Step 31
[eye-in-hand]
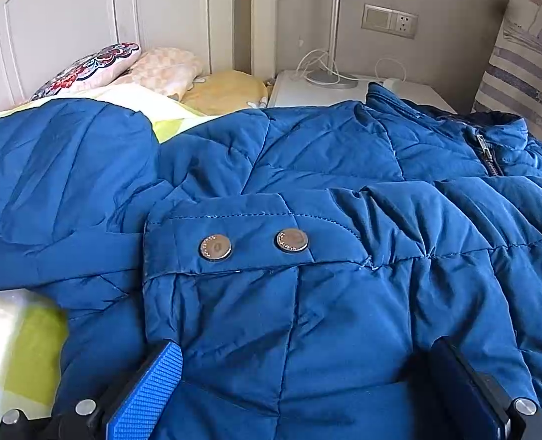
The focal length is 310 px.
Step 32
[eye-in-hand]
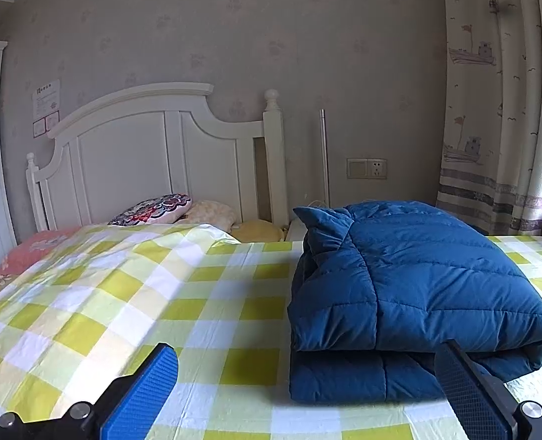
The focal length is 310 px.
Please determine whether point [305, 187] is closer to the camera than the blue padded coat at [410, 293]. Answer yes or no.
no

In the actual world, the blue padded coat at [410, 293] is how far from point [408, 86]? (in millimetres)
Taking depth into account, the blue padded coat at [410, 293] and point [408, 86] are 1168 millimeters apart.

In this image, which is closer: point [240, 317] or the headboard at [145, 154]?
In the comparison between point [240, 317] and the headboard at [145, 154], the closer to the camera is point [240, 317].

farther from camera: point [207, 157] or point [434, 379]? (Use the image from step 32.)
Of the pair point [207, 157] and point [434, 379], the one farther out is point [207, 157].

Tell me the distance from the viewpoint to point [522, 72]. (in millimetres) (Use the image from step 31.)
The distance from the camera to point [522, 72] is 539 millimeters.

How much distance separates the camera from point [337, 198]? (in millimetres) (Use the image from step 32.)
The camera depth at point [337, 198] is 1259 millimeters.

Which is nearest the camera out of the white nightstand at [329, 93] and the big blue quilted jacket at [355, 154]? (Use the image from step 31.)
In the comparison between the white nightstand at [329, 93] and the big blue quilted jacket at [355, 154], the closer to the camera is the big blue quilted jacket.

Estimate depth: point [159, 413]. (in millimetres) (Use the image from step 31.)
Measured from the camera, point [159, 413] is 77 millimeters away.

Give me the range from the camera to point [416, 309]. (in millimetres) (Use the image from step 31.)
The distance between the lens and point [416, 309] is 98 millimeters.

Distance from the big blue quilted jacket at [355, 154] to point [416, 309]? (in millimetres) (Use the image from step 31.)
The estimated distance from the big blue quilted jacket at [355, 154] to point [416, 309] is 120 millimeters.

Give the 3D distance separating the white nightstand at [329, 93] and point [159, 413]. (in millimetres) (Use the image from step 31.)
The white nightstand at [329, 93] and point [159, 413] sit about 791 millimeters from each other.

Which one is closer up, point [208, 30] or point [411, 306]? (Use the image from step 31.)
Looking at point [208, 30] and point [411, 306], the camera sits closer to point [411, 306].

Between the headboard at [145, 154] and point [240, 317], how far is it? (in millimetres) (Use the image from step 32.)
The actual distance between point [240, 317] and the headboard at [145, 154] is close to 1138 millimeters.

